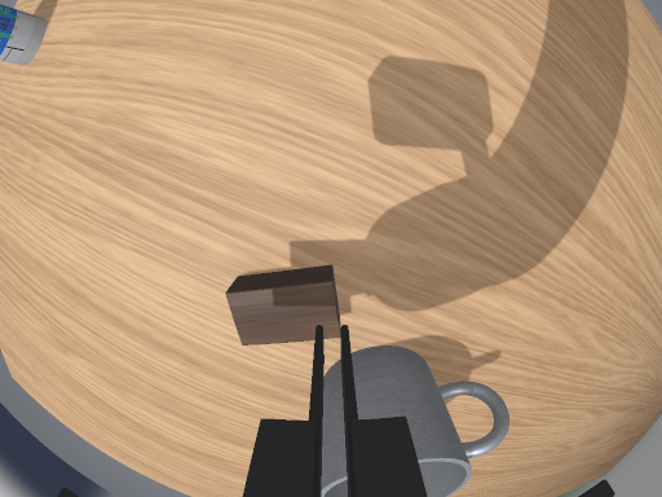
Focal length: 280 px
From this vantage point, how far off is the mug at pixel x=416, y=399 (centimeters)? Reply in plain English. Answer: The depth of the mug at pixel x=416, y=399 is 12.5 centimeters.
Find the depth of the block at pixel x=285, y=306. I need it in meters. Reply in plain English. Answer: From where the picture was taken, the block at pixel x=285, y=306 is about 0.135 meters away.
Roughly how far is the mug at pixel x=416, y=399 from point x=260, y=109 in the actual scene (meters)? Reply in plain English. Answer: Point x=260, y=109 lies at a distance from the mug at pixel x=416, y=399 of about 0.169 meters.
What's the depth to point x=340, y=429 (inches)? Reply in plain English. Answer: The estimated depth of point x=340, y=429 from the camera is 4.7 inches.
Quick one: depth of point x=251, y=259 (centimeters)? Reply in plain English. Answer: Along the camera's viewing axis, point x=251, y=259 is 15.2 centimeters out.
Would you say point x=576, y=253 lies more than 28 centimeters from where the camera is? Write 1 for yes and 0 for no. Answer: 0
